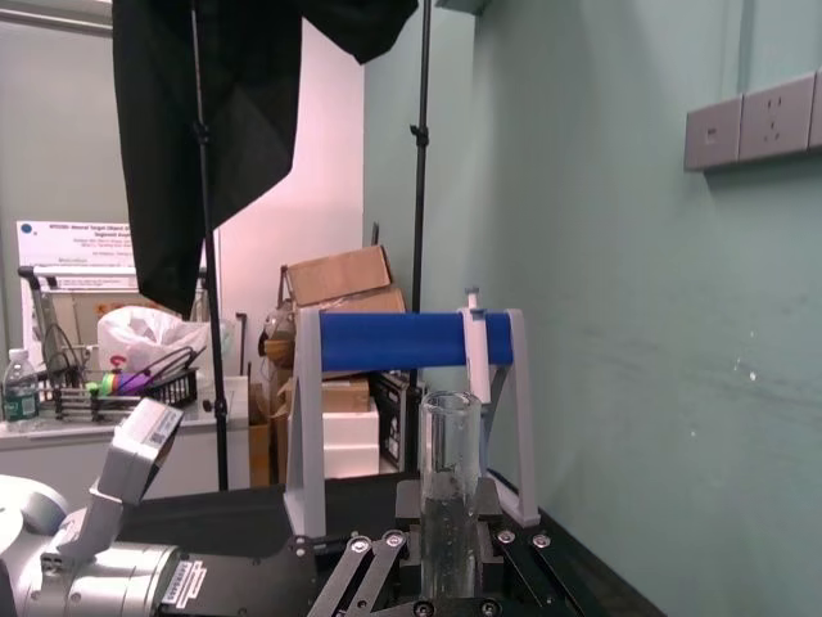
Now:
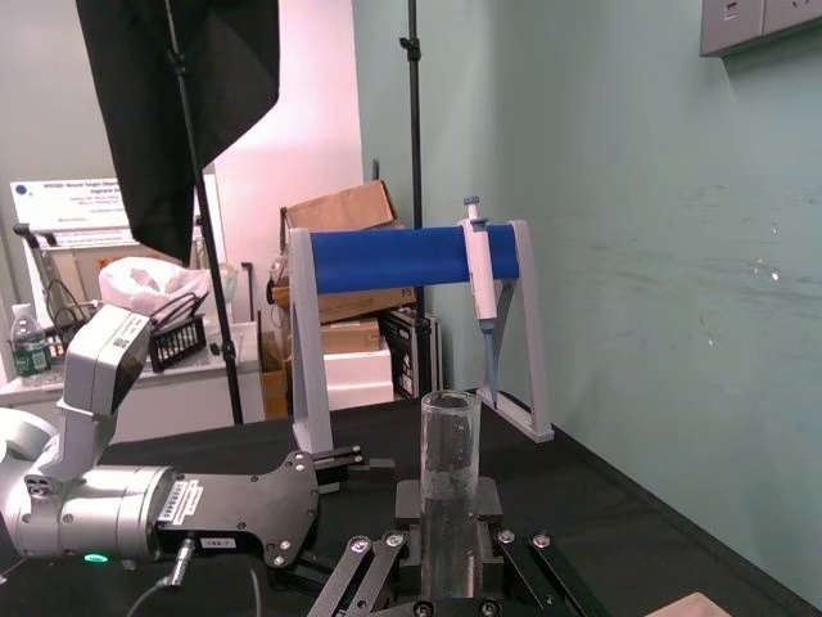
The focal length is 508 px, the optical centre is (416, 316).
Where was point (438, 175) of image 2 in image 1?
[436, 245]
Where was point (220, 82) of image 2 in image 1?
[238, 151]
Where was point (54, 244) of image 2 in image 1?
[54, 287]
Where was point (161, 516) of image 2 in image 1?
[165, 598]
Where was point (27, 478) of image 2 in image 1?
[43, 556]
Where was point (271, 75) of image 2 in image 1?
[287, 149]
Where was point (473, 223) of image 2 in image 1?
[472, 311]
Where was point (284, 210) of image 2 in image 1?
[285, 268]
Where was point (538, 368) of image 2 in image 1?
[528, 452]
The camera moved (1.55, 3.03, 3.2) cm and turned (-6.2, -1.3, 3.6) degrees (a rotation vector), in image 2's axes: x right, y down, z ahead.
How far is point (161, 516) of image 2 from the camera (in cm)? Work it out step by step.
Same point in image 1: (165, 598)
Lens distortion: small
With the camera's turn undone = (165, 598) rotated by (6.2, 1.3, -3.6) degrees = (207, 541)
Shift in x = 207 − 161 = 46 px
Pixels from centre = 207 − 416 = -209 px
Depth = (focal length × move right − pixels from centre × move ahead) / shift = (508 × 1.55 − (-209) × 3.2) / 46 = (787.4 − (-668.8)) / 46 = 1456.2 / 46 = 31.7 cm
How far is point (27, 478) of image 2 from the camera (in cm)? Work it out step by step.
Same point in image 1: (43, 556)
Lens distortion: small
With the camera's turn undone = (43, 556) rotated by (6.2, 1.3, -3.6) degrees = (90, 510)
Shift in x = 90 − 27 = 63 px
Pixels from centre = 90 − 416 = -326 px
Depth = (focal length × move right − pixels from centre × move ahead) / shift = (508 × 1.55 − (-326) × 3.2) / 63 = (787.4 − (-1043.2)) / 63 = 1830.6 / 63 = 29.1 cm
